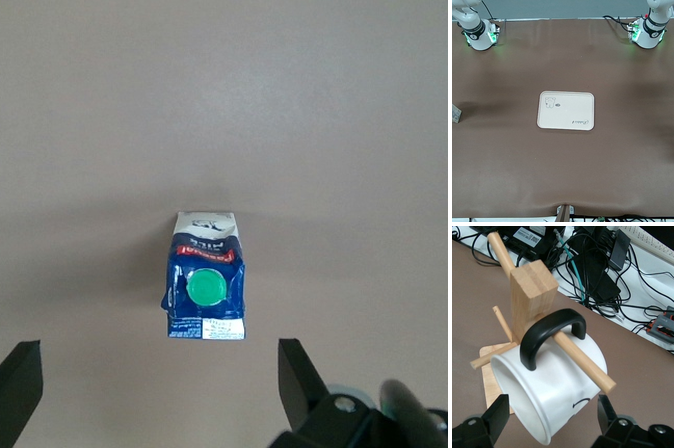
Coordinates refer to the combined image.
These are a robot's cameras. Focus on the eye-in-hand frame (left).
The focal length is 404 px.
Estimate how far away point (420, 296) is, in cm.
55.5
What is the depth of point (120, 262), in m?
0.560
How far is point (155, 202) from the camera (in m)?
0.547
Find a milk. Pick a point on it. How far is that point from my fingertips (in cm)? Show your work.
Where the fingertips would meet: pixel (160, 346), depth ≈ 16.4 cm
Milk: pixel (204, 290), depth ≈ 34.7 cm
Forward = object depth - fingertip depth = 34.7 - 16.4 = 18.3 cm
Right of the fingertips ≈ 2.6 cm
Down from the fingertips ≈ 1.8 cm
Straight-line distance = sqrt(forward^2 + right^2 + down^2) = sqrt(18.3^2 + 2.6^2 + 1.8^2) = 18.6 cm
